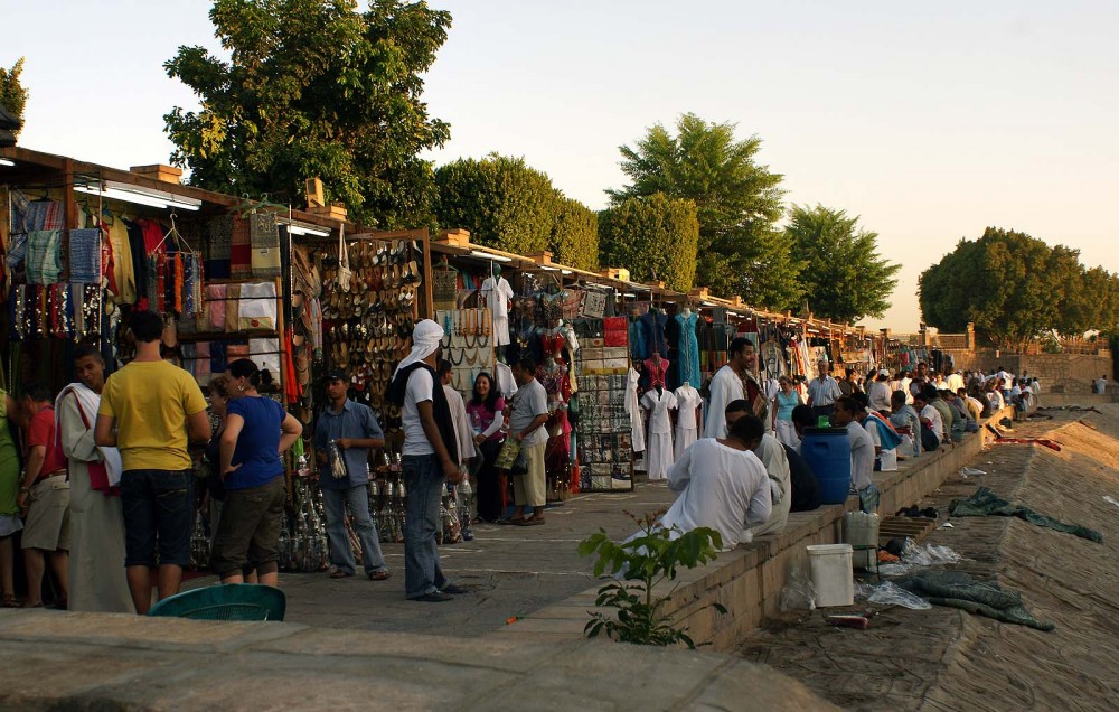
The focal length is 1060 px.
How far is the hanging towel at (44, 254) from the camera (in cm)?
668.0
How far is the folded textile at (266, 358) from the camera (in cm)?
794.9
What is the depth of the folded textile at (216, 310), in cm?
793.0
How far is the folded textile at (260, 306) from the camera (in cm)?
789.8
